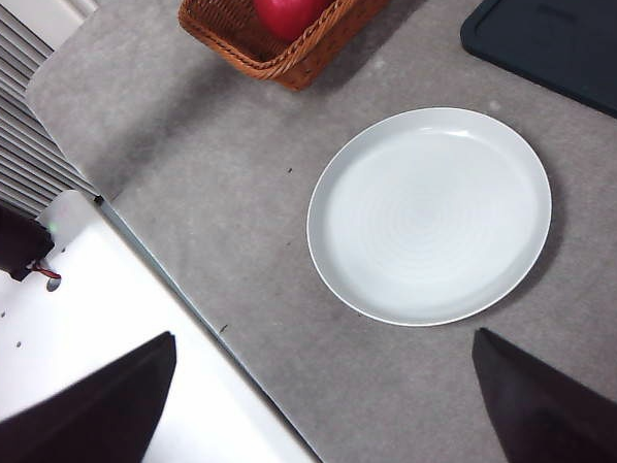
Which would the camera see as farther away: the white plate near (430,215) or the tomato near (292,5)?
the tomato
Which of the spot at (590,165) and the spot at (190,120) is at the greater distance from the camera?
the spot at (190,120)
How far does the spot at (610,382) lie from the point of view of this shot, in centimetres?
approximately 28.0 cm
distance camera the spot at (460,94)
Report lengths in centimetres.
approximately 40.3 cm
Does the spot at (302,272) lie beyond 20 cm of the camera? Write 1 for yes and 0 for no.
1
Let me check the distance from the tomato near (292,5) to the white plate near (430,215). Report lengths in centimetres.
approximately 24.8 cm
